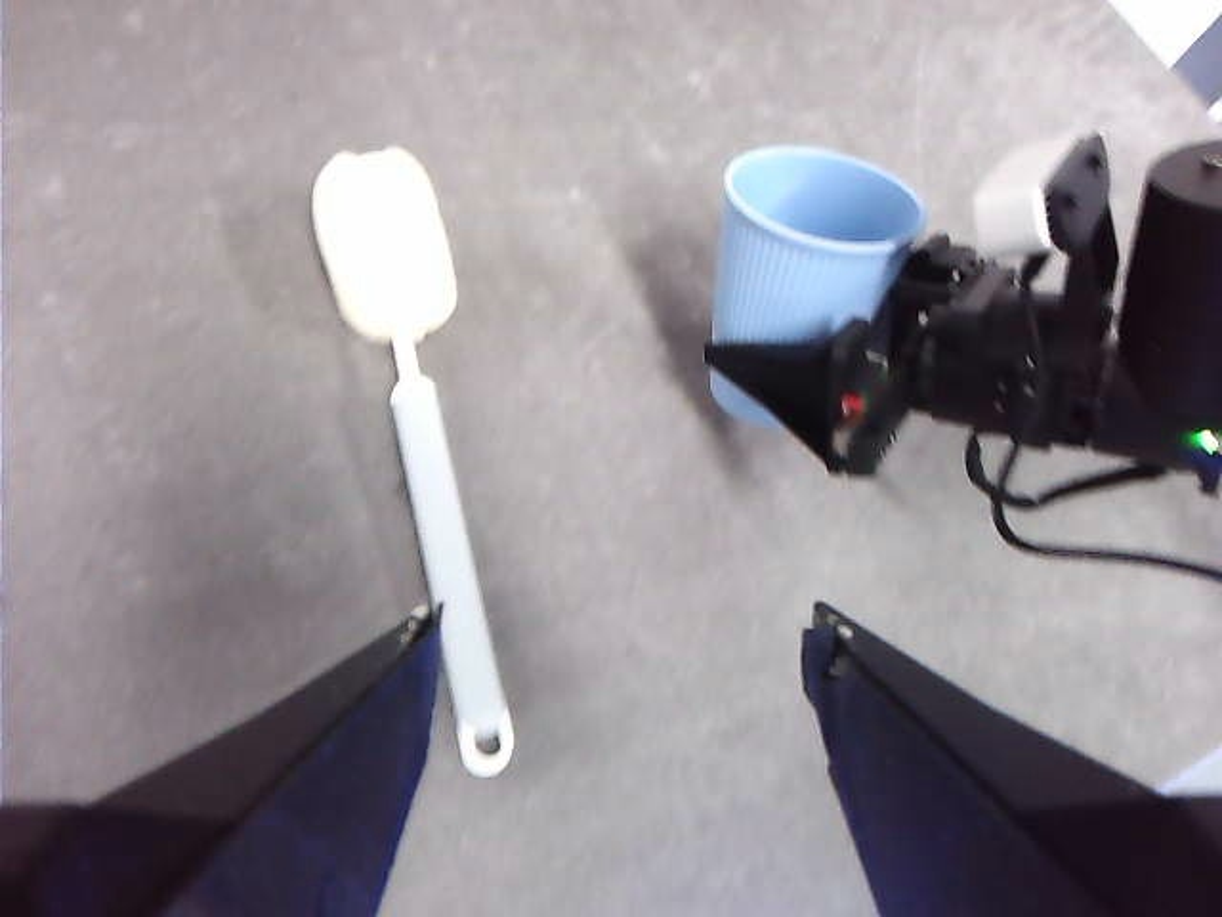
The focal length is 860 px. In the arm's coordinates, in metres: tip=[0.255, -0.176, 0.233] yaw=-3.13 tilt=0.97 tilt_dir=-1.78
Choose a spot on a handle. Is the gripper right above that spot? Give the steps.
Handle: pixel (482, 715)
Spot straight below the gripper: (436, 862)
Error right in the image ≈ 0.010 m
Error up in the image ≈ 0.051 m
Image right, in the arm's axes = (cos(yaw), sin(yaw)) = (cos(-3.13), sin(-3.13)) = (-1.000, -0.012)
Image up, in the arm's axes = (-sin(yaw), cos(yaw)) = (0.012, -1.000)
Move = error right × image right + error up × image up = 0.010 × (-1.000, -0.012) + 0.051 × (0.012, -1.000) = (-0.009, -0.051) m
Goal = tip + move = (0.255, -0.176) + (-0.009, -0.051) = (0.246, -0.227) m
Distance to move = √((-0.009)² + (-0.051)²) = 0.052 m
Lined up (within 0.02 m)? 0.052 ≥ 0.02, so no
